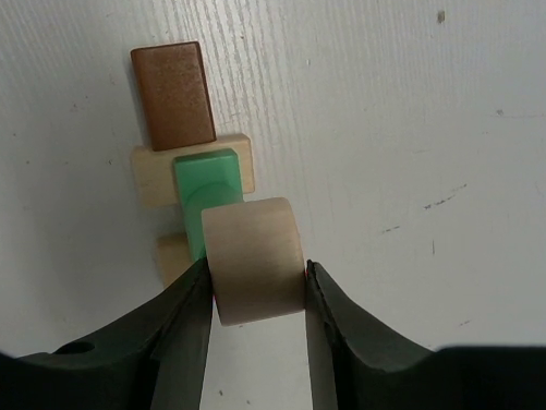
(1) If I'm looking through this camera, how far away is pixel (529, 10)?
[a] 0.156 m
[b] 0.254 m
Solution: b
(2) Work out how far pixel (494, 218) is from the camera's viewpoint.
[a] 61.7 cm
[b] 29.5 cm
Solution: b
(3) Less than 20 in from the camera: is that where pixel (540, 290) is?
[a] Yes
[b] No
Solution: a
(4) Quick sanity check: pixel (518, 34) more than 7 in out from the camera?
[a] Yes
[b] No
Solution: a
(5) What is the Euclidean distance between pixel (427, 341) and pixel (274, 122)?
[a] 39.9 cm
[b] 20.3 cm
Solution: b
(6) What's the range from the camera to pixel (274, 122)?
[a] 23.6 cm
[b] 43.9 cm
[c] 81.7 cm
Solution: a
